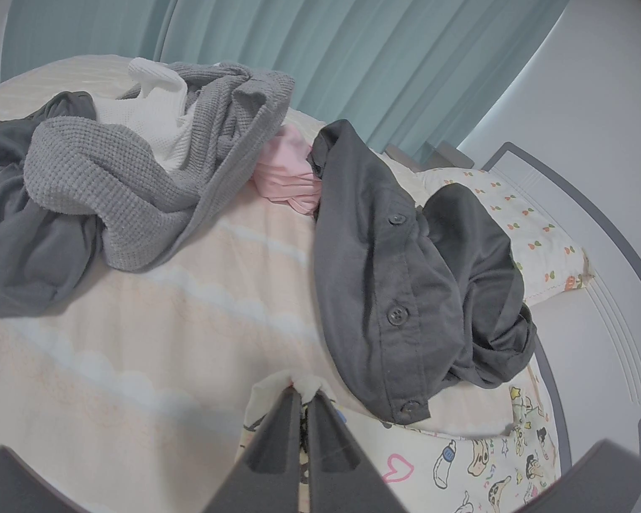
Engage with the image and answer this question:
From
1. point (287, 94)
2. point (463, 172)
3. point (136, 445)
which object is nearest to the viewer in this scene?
point (136, 445)

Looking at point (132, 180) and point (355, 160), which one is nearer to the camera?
point (132, 180)

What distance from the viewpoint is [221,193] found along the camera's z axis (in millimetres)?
171

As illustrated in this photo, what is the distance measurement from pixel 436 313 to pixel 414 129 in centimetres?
135.5

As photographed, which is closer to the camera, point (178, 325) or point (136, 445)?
point (136, 445)

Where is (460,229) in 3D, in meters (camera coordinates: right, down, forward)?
(0.135, -0.028, 0.192)

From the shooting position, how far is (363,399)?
0.428 feet

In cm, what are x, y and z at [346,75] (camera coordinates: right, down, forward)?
(13.5, -85.3, 86.5)

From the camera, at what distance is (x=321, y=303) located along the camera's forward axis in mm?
157

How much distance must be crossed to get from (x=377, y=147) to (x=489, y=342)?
1.276m

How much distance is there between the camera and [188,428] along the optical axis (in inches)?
3.14

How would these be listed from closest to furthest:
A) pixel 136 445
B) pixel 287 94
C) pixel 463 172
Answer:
pixel 136 445 < pixel 287 94 < pixel 463 172

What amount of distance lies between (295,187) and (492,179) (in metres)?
0.940

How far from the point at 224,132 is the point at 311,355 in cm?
19.1

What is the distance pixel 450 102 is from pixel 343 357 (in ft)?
4.770

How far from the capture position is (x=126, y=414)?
0.220 ft

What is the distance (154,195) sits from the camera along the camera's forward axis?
11.3 cm

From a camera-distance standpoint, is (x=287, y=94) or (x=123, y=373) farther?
(x=287, y=94)

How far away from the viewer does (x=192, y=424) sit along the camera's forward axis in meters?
0.082

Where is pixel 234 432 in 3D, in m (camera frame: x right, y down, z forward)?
(-0.046, 0.096, 0.090)

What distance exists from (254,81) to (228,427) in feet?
0.812

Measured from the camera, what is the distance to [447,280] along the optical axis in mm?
127

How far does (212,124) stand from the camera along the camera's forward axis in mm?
153
